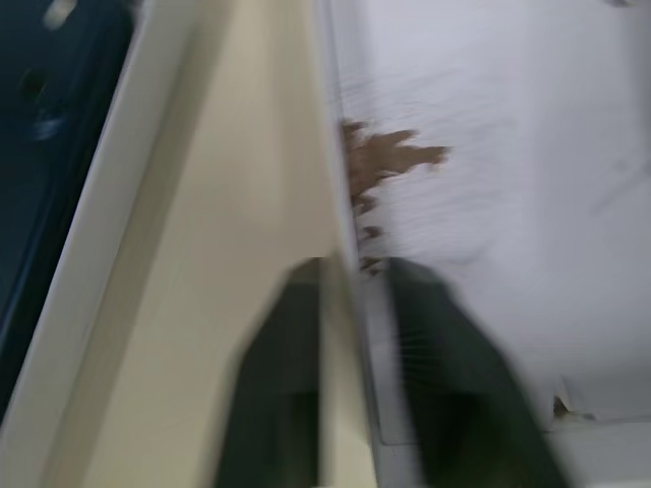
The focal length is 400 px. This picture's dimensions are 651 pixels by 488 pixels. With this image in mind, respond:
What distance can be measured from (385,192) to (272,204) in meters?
0.034

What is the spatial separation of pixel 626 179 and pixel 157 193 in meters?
0.130

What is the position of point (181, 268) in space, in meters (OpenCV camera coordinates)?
(-0.040, 0.007, 0.116)

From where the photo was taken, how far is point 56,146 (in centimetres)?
9.4

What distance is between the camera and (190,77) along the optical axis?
0.409 ft

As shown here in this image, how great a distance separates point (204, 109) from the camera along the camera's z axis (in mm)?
124

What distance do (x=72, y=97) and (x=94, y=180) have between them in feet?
0.066

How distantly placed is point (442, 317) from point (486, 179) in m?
0.049

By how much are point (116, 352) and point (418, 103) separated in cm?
10.9

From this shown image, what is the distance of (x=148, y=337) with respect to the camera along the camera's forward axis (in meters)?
0.112

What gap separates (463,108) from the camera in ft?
0.351

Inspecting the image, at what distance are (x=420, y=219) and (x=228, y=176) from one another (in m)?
0.058

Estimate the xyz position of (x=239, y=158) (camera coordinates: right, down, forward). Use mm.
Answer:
(-24, -26, 122)

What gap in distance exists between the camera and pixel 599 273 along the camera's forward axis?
0.101 m

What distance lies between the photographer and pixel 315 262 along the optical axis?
0.088 meters

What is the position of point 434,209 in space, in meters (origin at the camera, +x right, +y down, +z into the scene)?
(0.030, -0.009, 0.105)

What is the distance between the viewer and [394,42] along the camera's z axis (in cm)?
11.0

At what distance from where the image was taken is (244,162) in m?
0.122
